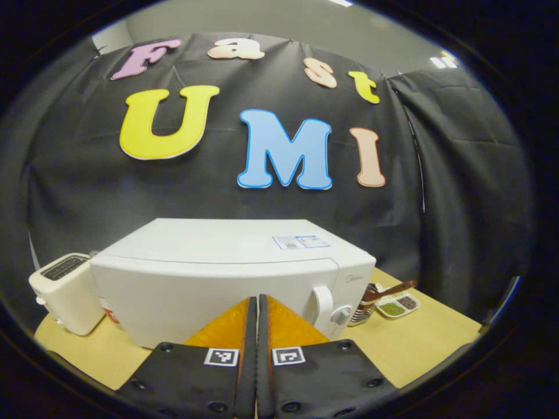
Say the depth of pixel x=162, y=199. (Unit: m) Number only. 0.491
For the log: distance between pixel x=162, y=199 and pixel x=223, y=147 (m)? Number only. 0.271
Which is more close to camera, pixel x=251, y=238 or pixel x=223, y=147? pixel x=251, y=238
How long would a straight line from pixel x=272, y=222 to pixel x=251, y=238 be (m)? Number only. 0.151
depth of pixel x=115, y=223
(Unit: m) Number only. 0.428
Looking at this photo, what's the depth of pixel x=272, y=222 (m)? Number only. 0.464
